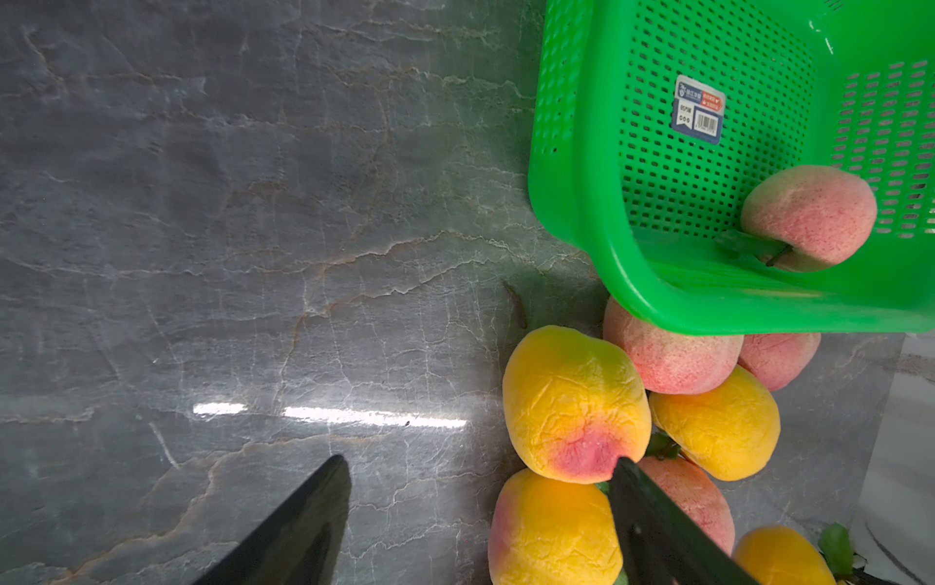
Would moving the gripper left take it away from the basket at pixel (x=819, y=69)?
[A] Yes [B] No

A

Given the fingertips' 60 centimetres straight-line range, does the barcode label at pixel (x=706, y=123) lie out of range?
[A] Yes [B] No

B

